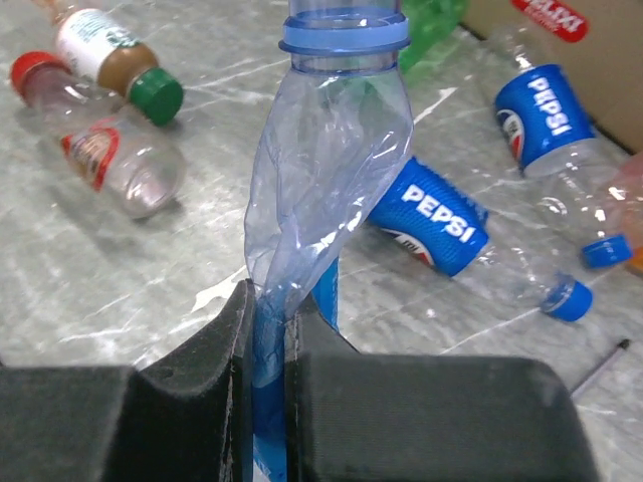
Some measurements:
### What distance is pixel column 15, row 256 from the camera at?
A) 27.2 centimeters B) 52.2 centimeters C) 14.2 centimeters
A) 27.2 centimeters

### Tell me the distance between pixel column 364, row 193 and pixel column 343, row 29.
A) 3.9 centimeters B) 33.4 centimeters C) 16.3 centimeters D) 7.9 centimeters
A) 3.9 centimeters

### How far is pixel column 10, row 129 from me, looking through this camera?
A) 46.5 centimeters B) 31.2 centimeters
B) 31.2 centimeters

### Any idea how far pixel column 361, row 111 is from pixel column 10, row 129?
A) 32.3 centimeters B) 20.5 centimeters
A) 32.3 centimeters

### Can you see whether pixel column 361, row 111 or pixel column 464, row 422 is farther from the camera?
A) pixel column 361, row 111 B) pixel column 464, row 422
A) pixel column 361, row 111

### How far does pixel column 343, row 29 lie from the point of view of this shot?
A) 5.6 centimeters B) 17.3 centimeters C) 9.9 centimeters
C) 9.9 centimeters

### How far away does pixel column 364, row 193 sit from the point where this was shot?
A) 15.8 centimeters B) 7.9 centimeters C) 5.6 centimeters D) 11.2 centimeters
D) 11.2 centimeters

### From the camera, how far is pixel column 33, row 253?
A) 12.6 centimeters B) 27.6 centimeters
B) 27.6 centimeters

